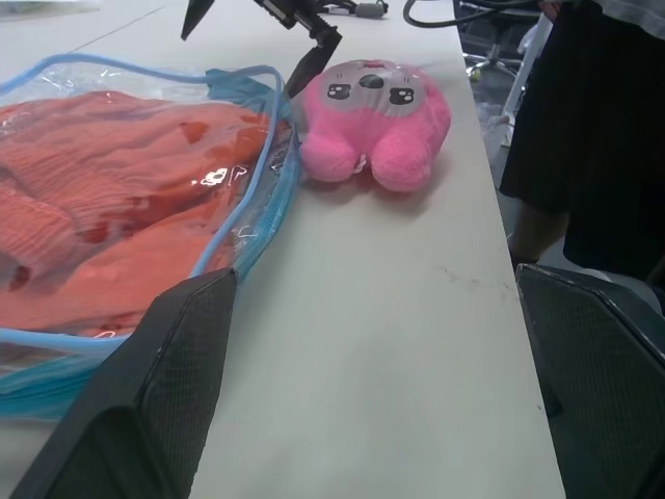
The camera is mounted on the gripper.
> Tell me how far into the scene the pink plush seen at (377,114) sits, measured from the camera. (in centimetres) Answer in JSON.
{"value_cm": 24.5}
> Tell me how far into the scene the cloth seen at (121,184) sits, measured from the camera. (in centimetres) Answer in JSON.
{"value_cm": 18.3}
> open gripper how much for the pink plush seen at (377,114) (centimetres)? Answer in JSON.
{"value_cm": 8.9}
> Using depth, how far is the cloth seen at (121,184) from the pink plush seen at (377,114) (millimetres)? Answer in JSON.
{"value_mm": 146}
